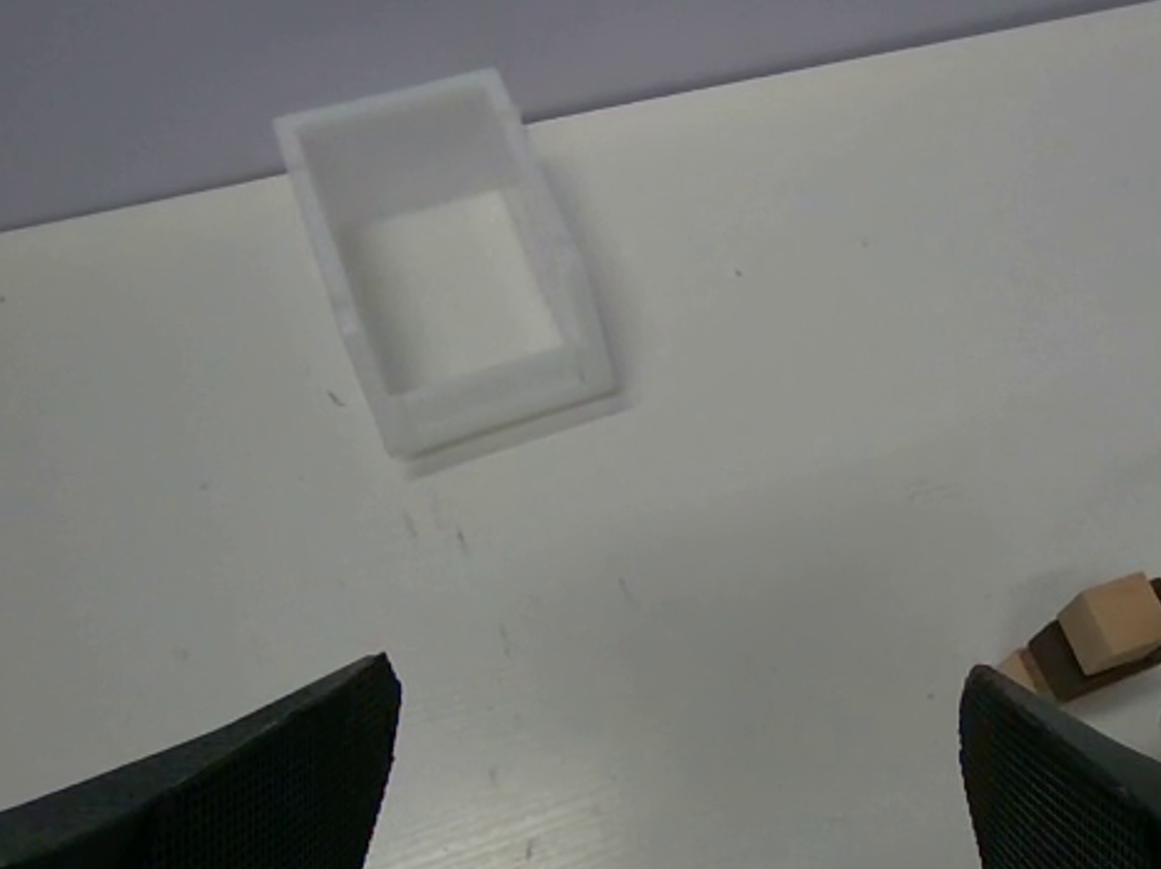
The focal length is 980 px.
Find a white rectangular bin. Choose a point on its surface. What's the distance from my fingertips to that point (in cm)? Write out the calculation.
Where the fingertips would meet: pixel (672, 677), depth ≈ 14.9 cm
White rectangular bin: pixel (330, 260), depth ≈ 47.3 cm
Ahead = object depth - fingertip depth = 47.3 - 14.9 = 32.4 cm
Right of the fingertips ≈ -18.0 cm
Down from the fingertips ≈ -16.5 cm
Distance = √(ahead² + right² + down²) = √(32.4² + (-18.0)² + (-16.5)²) = 40.6 cm
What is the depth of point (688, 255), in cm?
57.8
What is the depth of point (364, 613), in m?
0.48
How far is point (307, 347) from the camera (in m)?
0.54
